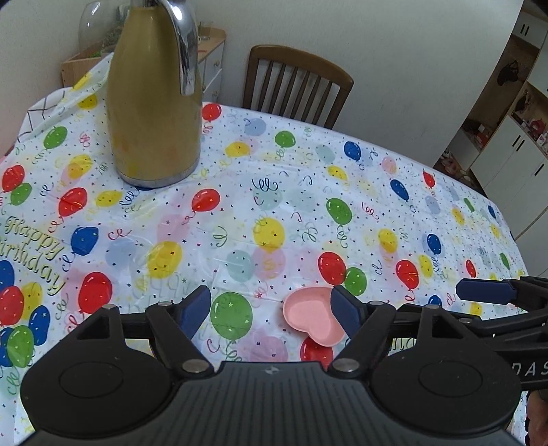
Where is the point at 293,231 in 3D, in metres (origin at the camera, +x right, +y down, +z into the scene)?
(0.030, 0.004, 0.350)

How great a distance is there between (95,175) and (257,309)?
0.981 feet

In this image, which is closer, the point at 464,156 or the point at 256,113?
the point at 256,113

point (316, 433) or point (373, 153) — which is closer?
point (316, 433)

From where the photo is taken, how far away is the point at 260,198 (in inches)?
14.44

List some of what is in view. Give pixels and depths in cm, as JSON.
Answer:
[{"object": "dish", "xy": [313, 319], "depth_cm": 28.1}, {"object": "chair", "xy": [296, 89], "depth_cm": 103.7}, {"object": "jug", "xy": [154, 103], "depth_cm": 24.9}]

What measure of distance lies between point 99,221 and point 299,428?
13.04 inches

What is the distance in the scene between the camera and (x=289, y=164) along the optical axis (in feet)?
1.382

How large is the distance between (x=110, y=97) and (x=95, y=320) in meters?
0.284

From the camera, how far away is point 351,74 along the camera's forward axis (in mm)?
973

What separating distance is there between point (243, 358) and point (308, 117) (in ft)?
3.556

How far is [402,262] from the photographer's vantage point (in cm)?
36.2

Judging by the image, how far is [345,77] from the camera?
0.860 m

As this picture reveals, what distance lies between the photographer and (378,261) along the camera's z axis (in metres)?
0.354

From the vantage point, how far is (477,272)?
392mm

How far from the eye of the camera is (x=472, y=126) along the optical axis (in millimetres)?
2111

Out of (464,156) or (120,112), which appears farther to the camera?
(464,156)

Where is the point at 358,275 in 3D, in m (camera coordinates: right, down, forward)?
(0.119, 0.063, 0.331)
